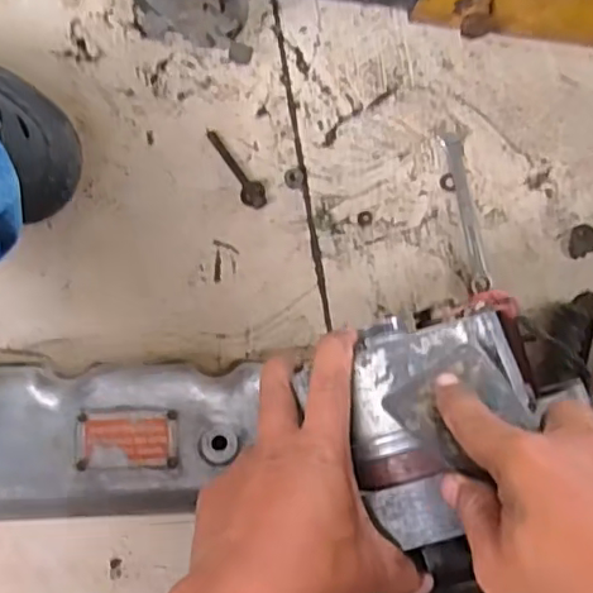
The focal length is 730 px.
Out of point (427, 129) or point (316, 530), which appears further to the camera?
point (427, 129)

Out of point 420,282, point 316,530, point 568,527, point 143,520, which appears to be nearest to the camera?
point 568,527

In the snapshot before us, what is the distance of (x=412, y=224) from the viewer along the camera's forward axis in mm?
634

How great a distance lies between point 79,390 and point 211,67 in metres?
0.30

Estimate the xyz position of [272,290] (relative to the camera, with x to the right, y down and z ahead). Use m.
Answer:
(-0.020, -0.005, 0.608)

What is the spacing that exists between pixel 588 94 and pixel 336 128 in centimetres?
23.7

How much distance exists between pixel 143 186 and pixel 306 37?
0.20 m

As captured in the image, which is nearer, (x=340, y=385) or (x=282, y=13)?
(x=340, y=385)

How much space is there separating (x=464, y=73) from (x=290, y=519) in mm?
474

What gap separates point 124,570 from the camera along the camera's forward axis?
55.7 centimetres

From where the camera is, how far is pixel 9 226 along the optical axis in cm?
46.2

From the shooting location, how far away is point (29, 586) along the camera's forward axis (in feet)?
1.79

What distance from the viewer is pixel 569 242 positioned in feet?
2.13

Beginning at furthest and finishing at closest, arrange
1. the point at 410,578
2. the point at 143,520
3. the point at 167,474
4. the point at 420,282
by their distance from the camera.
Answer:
the point at 420,282 > the point at 143,520 > the point at 167,474 > the point at 410,578

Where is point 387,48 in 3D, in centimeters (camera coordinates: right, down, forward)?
(8.0, -22.0, 65.3)

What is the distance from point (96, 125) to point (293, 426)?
0.35m

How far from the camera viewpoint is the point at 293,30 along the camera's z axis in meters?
0.64

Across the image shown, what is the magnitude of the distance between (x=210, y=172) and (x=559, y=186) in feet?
1.01

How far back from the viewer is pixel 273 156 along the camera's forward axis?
2.044 ft

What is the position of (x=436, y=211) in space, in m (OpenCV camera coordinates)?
(0.121, -0.073, 0.638)

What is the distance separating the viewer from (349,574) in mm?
330

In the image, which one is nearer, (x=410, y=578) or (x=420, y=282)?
(x=410, y=578)

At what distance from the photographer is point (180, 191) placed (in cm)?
60.7
